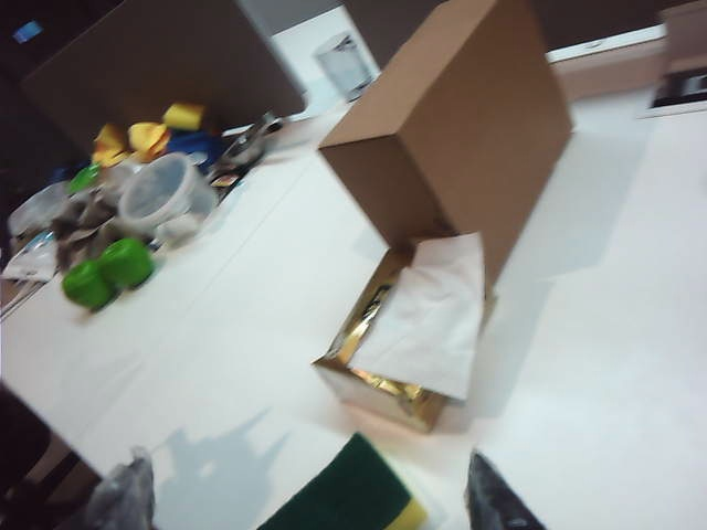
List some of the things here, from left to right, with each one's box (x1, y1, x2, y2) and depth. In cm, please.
1. clear plastic container: [8, 182, 67, 237], 131.8 cm
2. blue cloth: [48, 159, 91, 186], 150.2 cm
3. gray cloth: [51, 187, 146, 272], 94.5 cm
4. green plastic object: [62, 261, 116, 309], 85.4 cm
5. green plastic object: [68, 163, 101, 193], 131.4 cm
6. yellow cloth: [92, 124, 129, 168], 141.0 cm
7. green plastic object: [98, 237, 155, 288], 84.6 cm
8. clear plastic container: [118, 153, 218, 235], 95.6 cm
9. yellow cloth: [128, 123, 170, 163], 119.9 cm
10. yellow cloth: [162, 103, 205, 130], 109.7 cm
11. blue cloth: [167, 129, 226, 174], 106.6 cm
12. green and yellow sponge: [260, 433, 426, 530], 34.0 cm
13. small open cardboard box: [313, 251, 447, 432], 35.2 cm
14. clear glass: [315, 33, 372, 102], 90.3 cm
15. large brown cardboard box: [320, 0, 571, 285], 40.3 cm
16. white paper napkin: [350, 234, 484, 400], 36.9 cm

